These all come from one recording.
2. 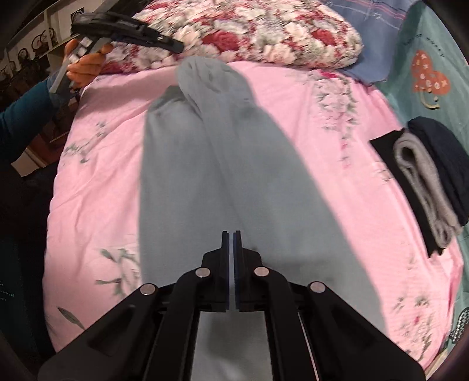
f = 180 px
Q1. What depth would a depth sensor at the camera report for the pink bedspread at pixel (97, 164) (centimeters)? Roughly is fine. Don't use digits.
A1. eighteen centimetres

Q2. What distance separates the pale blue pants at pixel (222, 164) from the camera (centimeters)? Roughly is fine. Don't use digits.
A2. twenty-one centimetres

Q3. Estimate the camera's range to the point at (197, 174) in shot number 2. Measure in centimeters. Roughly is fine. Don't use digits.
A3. twenty centimetres

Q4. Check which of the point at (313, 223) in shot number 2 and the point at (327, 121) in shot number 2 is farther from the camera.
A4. the point at (327, 121) in shot number 2

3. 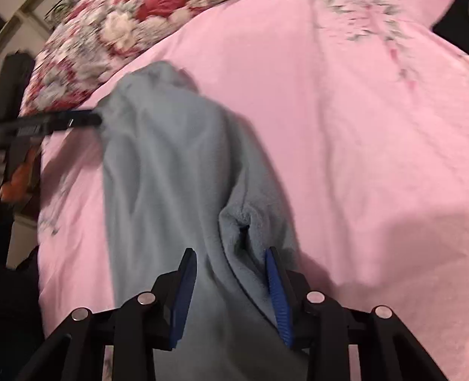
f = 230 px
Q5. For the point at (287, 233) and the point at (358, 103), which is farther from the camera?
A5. the point at (358, 103)

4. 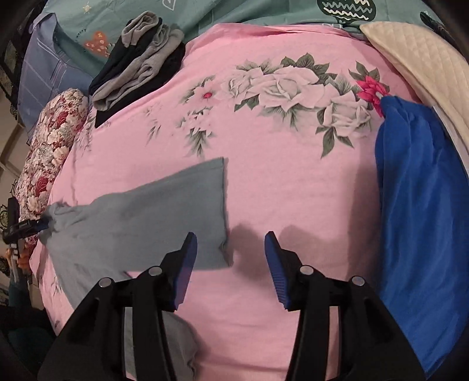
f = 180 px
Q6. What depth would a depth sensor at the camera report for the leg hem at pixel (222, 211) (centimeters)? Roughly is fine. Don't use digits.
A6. seventeen centimetres

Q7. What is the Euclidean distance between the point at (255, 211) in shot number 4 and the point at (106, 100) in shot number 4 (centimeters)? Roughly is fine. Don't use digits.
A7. forty-six centimetres

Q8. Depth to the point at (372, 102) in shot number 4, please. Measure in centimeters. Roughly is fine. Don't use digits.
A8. sixteen centimetres

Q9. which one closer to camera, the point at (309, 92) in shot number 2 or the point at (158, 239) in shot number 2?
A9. the point at (158, 239) in shot number 2

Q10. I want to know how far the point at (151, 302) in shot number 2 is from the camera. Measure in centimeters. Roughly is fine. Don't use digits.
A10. six centimetres

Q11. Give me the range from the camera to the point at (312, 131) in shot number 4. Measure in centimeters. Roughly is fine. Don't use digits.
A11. seventeen centimetres

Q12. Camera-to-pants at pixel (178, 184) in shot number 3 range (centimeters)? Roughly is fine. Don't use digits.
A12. sixteen centimetres

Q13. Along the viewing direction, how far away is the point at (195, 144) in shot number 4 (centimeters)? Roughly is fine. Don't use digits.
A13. twenty-two centimetres

